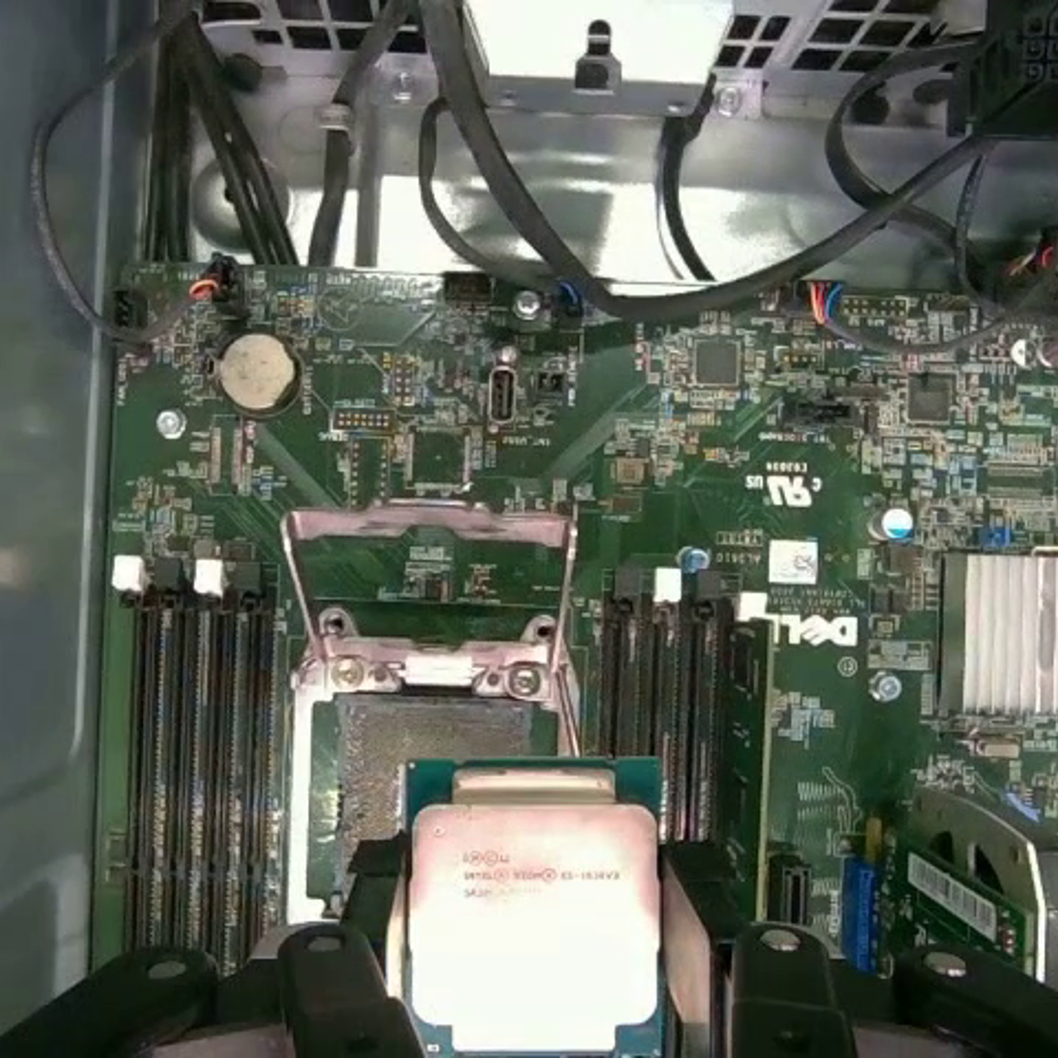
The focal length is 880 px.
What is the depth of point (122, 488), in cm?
23.5
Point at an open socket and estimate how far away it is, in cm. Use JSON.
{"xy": [391, 735], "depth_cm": 23.1}
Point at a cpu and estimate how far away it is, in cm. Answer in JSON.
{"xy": [534, 909], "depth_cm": 14.3}
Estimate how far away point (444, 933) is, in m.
0.143
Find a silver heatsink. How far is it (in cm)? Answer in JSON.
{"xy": [1034, 635], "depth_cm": 22.6}
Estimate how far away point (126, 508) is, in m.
0.235
